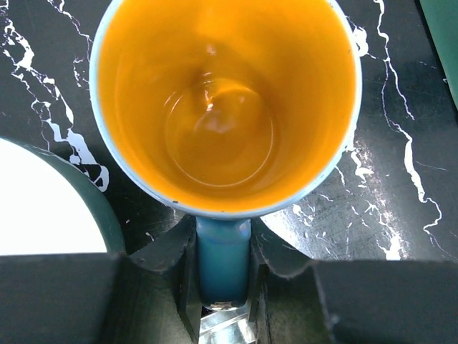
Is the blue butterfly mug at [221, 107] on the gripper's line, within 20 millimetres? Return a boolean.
False
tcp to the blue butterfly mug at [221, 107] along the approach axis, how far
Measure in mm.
41 millimetres
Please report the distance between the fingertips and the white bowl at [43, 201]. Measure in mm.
92 millimetres
